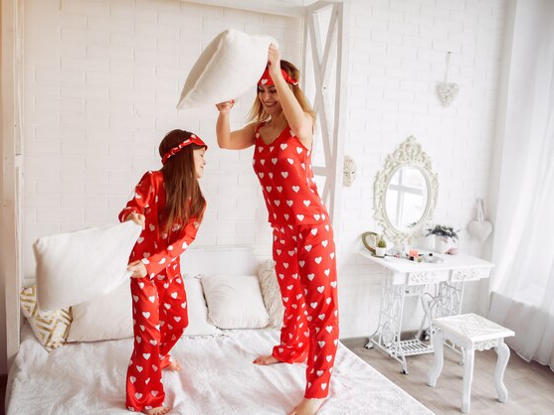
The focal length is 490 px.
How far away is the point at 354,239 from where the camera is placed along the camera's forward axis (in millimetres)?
3919

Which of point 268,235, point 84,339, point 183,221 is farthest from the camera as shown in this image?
point 268,235

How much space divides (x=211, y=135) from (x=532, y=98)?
2822mm

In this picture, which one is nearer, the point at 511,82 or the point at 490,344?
the point at 490,344

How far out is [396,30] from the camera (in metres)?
3.85

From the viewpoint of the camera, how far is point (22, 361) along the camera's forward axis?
8.26 feet

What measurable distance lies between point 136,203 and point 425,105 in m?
2.78

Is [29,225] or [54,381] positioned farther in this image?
[29,225]

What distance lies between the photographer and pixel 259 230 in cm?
362

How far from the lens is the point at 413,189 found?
4.14 meters

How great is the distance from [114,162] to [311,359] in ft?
6.08

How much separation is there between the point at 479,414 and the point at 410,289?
1.26m

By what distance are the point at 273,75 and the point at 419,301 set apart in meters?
2.83

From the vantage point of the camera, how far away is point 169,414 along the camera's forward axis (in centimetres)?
214

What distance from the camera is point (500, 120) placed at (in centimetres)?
431

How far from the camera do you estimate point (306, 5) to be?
11.4 ft

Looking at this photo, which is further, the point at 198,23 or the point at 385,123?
the point at 385,123

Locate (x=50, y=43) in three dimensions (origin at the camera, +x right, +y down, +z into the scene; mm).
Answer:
(-1397, -1014, 2995)

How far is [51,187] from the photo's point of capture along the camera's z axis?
3.11 metres

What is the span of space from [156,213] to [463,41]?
125 inches

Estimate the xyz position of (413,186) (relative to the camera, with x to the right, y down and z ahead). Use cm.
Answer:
(116, -18, 413)

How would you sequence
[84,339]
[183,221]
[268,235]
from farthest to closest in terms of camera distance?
[268,235] → [84,339] → [183,221]

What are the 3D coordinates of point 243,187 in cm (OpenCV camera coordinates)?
(-25, -15, 353)
